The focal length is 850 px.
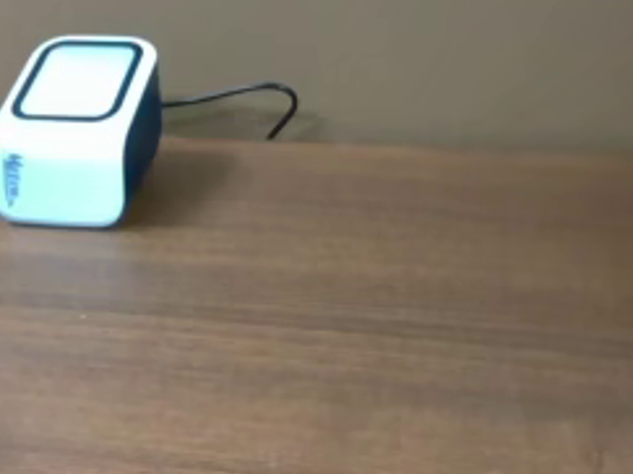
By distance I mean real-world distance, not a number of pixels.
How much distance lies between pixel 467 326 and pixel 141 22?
341 mm

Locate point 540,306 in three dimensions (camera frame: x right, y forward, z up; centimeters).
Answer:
(11.7, 44.5, -3.5)

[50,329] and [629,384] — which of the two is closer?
[629,384]

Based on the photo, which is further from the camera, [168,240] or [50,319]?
[168,240]

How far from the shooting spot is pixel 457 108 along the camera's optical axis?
0.613 m

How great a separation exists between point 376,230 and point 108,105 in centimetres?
18.3

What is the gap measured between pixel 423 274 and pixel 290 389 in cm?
11.7

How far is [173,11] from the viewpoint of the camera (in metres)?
0.606

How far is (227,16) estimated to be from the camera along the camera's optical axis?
1.974 feet

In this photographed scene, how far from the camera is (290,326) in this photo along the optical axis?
433 mm

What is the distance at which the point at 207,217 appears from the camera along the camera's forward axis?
20.94 inches

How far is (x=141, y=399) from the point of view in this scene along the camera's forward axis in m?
0.388

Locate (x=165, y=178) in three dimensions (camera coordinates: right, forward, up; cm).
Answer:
(-10.4, 58.1, 4.1)

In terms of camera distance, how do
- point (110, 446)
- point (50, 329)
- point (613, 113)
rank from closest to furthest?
point (110, 446) → point (50, 329) → point (613, 113)

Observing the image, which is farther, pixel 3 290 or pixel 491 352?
pixel 3 290

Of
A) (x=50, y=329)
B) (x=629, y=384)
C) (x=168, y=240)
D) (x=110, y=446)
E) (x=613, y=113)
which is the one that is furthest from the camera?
(x=613, y=113)

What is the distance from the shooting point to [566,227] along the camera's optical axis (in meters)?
0.514

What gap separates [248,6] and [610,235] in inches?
11.49

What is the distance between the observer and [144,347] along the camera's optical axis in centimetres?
42.0

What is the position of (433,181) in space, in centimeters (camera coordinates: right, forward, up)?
(7.9, 57.0, 3.8)

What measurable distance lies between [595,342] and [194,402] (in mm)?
194

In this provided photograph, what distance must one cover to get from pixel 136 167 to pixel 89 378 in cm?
16.9

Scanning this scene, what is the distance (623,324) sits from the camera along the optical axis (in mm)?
430
